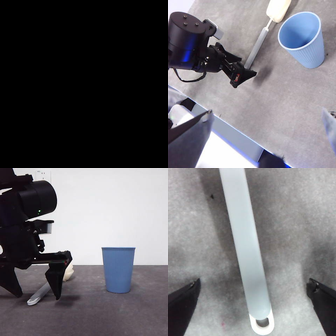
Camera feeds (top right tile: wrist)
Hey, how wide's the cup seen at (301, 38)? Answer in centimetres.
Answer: I'd say 8.0 centimetres.
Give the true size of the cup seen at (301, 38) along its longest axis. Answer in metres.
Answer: That's around 0.113 metres.
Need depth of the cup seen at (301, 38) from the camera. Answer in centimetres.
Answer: The camera is 36.4 centimetres from the cup seen at (301, 38).
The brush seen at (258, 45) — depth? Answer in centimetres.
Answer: The camera is 47.1 centimetres from the brush seen at (258, 45).
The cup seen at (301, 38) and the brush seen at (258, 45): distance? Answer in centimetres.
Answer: 15.3 centimetres
